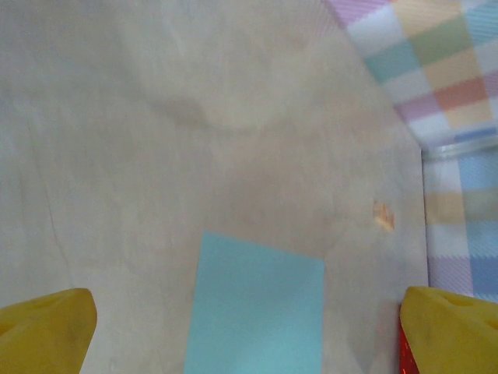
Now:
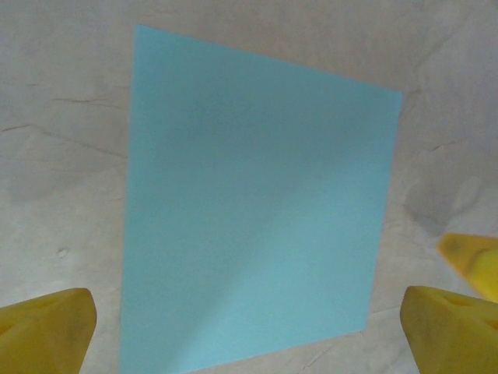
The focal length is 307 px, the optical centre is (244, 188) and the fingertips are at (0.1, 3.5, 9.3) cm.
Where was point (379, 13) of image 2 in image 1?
[305, 223]
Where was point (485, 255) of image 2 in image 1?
out of view
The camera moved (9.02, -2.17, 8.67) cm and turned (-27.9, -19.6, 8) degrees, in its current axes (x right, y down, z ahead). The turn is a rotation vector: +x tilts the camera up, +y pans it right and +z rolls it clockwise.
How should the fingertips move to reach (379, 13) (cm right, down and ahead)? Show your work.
Match in image 1: (305, 223)
Lens distortion: small
Corrected for the turn = (305, 223) rotated by (27.9, 19.6, -8) degrees = (433, 40)
Disparity in x = 433 - 379 = 54 px
Pixels from centre = 433 - 244 = 189 px
Depth = (focal length · move right - pixels from centre · move ahead) / disparity = (307 · 9.02 - 189 · 8.67) / 54 = (2769.14 - 1638.63) / 54 = 1130.51 / 54 = 20.9 cm
Right of the camera ≈ 9.3 cm
Down from the camera ≈ -12.1 cm
Offset = (right, down, depth) - fingertips = (9.3, -12.1, 20.9) - (0.1, 3.5, 9.3) = (9.2, -15.6, 11.6) cm
Would closing now pinch that exact spot? no
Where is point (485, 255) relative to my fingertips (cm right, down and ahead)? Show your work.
Match in image 1: out of view, so can't triangulate
Depth by eye ≈ 20.5 cm
Right of the camera ≈ 16.3 cm
Down from the camera ≈ 4.6 cm
Offset = (right, down, depth) - fingertips = (16.3, 4.6, 20.5) - (0.1, 3.5, 9.3) = (16.2, 1.1, 11.2) cm
Would closing now pinch that exact spot? no
